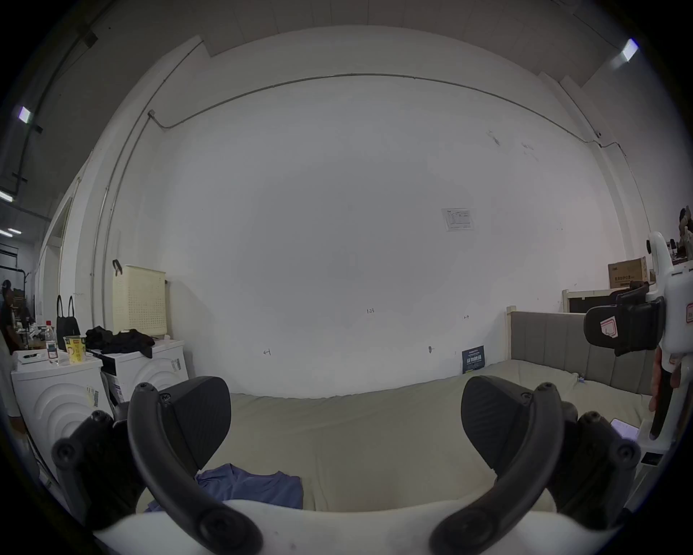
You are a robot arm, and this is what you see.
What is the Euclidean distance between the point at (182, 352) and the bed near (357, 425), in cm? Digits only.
116.8
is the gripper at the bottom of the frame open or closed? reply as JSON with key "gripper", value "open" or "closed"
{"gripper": "open"}
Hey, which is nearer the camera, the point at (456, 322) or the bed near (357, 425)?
bed near (357, 425)
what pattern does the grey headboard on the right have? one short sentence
It has vertical padded panels divided by seams.
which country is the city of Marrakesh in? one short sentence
Marrakesh is in Morocco.
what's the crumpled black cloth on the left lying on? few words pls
on a white washing machine
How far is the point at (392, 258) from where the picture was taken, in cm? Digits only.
118.2
